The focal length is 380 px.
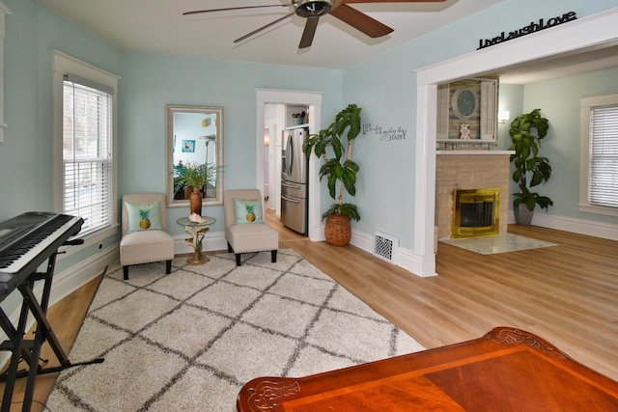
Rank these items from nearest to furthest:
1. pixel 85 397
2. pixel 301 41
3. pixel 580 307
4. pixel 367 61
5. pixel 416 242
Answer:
1. pixel 85 397
2. pixel 301 41
3. pixel 580 307
4. pixel 416 242
5. pixel 367 61

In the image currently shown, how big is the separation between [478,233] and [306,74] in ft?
12.3

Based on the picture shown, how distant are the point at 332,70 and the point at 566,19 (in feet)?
11.4

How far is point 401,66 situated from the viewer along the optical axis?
443cm

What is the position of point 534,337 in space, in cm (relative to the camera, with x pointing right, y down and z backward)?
(84, 49, -143)

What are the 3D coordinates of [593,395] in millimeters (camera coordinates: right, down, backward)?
(802, 533, -1084)

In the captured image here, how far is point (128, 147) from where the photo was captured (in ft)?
15.8

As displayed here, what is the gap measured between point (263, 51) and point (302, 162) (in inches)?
74.0

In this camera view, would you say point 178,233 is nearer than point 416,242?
No

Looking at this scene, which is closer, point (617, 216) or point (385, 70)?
point (385, 70)

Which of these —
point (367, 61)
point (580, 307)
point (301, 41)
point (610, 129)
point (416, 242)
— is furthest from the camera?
point (610, 129)

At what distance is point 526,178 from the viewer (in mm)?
7430

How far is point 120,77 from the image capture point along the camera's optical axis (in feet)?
15.0

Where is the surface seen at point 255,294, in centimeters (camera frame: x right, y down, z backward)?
(-50, 82, -356)

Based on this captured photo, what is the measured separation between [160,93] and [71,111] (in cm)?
143

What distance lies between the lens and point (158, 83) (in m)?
4.92

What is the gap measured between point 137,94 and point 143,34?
0.95 meters

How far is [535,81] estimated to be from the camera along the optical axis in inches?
279

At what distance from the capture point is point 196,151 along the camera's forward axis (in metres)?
5.14

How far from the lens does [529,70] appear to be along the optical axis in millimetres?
6148

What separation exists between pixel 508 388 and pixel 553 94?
24.1 ft

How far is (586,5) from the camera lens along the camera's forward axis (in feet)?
8.42

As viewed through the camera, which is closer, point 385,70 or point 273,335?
point 273,335
